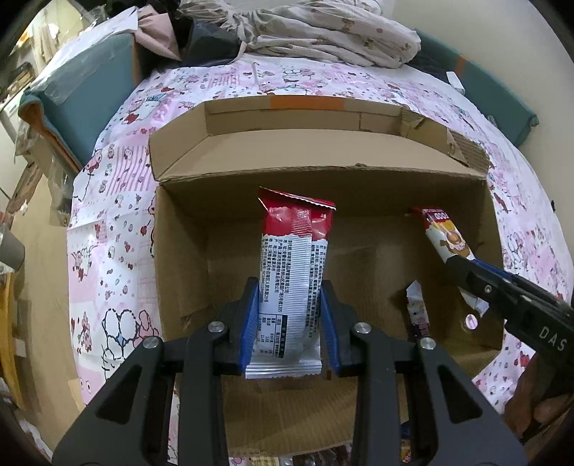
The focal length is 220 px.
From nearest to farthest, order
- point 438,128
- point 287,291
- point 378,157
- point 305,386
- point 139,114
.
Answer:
point 287,291 → point 378,157 → point 305,386 → point 438,128 → point 139,114

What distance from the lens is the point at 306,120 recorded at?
0.269 m

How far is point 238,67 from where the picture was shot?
1.758 ft

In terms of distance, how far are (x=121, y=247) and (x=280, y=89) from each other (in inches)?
17.96

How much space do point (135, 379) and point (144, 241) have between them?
230mm

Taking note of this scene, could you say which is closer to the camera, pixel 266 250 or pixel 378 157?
pixel 266 250

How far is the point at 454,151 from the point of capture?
18.9cm

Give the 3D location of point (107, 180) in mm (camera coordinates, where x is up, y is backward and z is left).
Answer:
(84, -275, 306)

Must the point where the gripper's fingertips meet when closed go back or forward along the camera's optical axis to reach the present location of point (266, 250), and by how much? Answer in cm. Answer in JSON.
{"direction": "back", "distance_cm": 1.9}

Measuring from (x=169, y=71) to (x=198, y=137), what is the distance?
57.4cm

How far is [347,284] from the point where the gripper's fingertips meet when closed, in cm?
10.3

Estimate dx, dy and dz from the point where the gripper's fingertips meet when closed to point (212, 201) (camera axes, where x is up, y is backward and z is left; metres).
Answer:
(0.055, -0.017, 0.053)

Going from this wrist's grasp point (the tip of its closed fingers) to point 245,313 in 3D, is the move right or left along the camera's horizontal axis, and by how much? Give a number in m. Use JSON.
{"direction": "left", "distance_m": 0.018}

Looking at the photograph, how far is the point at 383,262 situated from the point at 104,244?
14.11 inches

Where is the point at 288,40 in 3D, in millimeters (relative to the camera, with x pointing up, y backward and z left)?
(675, -574, 0)

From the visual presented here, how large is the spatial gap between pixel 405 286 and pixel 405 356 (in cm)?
18.0

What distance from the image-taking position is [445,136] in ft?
0.657

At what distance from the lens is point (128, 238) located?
23.5 cm

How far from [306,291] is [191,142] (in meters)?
0.168

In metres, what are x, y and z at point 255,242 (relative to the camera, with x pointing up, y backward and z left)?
(-0.012, -0.213, 0.031)

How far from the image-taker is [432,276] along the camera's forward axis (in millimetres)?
225

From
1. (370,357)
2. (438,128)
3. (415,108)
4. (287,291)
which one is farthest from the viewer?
(415,108)

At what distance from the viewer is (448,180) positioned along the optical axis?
0.152m

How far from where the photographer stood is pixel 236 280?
7.99 inches

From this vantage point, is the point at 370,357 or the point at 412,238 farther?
the point at 412,238

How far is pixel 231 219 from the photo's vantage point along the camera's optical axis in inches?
7.78

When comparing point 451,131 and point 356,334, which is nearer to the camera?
point 356,334
